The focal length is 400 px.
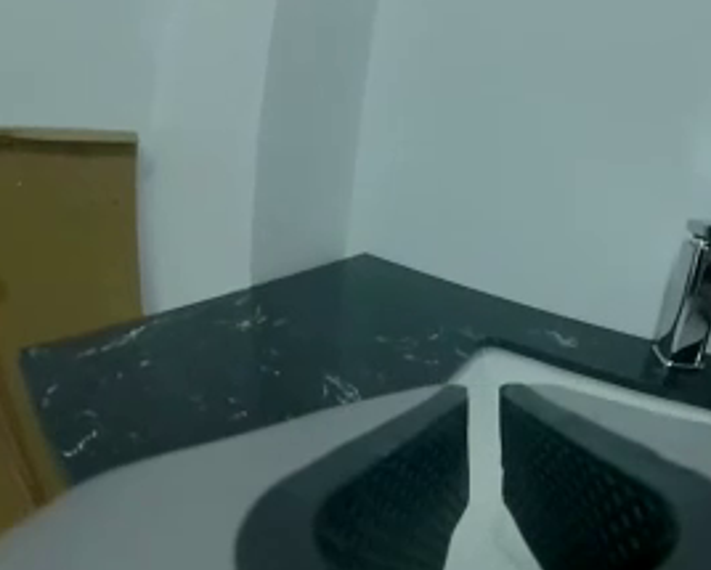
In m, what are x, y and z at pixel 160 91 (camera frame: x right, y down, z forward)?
(-0.399, -0.351, 0.731)

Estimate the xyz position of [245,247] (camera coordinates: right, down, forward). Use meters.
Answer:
(-0.169, -0.053, 0.635)

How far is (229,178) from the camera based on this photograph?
621mm

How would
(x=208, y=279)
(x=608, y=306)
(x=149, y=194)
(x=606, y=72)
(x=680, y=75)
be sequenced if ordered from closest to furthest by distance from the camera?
(x=680, y=75), (x=606, y=72), (x=608, y=306), (x=208, y=279), (x=149, y=194)

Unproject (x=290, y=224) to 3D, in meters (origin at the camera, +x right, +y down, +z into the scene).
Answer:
(-0.108, -0.097, 0.671)

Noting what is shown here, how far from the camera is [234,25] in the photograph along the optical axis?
54.5cm

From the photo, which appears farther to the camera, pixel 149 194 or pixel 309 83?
pixel 149 194

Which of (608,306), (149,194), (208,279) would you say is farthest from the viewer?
(149,194)

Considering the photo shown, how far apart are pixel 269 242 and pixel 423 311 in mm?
269

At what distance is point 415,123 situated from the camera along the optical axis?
62.2cm

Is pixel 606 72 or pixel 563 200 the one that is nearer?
pixel 606 72

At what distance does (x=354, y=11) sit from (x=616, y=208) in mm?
532

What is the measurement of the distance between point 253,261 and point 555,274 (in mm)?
458

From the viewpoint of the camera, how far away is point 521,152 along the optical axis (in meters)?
0.518

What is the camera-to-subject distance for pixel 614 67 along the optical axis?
393mm

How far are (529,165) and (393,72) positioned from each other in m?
0.292

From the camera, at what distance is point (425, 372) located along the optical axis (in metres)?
0.426

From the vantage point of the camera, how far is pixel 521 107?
497mm

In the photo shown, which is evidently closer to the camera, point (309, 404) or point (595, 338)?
point (309, 404)

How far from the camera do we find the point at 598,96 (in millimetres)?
420

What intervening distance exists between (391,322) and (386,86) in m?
0.404

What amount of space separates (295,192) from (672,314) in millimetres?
575

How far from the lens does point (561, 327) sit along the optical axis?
1.681 feet
